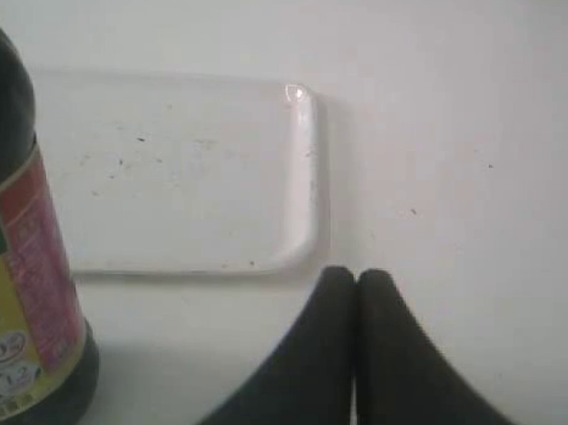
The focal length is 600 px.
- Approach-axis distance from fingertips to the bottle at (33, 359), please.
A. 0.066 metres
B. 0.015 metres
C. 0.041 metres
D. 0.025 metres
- A
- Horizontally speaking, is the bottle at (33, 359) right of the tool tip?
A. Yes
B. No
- B
